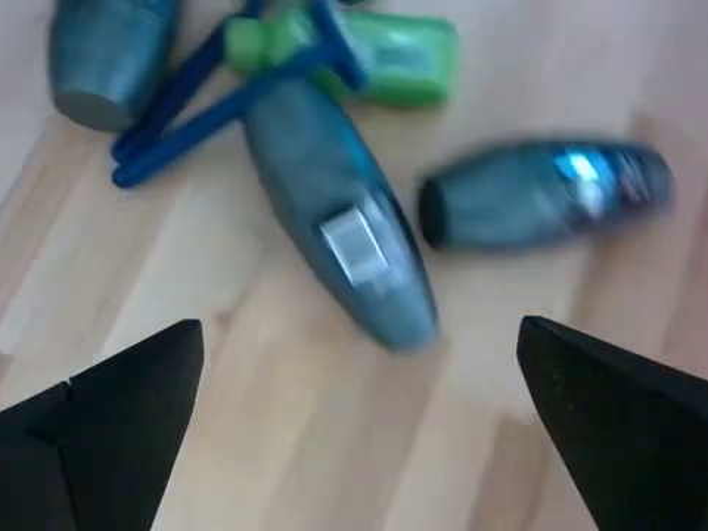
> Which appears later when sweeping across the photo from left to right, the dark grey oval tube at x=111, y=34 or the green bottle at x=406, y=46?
the green bottle
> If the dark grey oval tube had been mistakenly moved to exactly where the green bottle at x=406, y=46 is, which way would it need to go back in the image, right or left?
left
